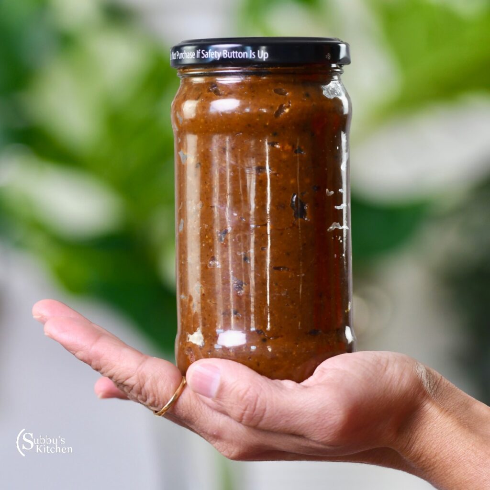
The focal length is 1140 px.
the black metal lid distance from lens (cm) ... 44.0
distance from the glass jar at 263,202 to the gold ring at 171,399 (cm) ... 9.1
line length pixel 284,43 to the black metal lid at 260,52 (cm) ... 1.0
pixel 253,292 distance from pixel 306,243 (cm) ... 2.9
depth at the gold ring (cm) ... 46.8
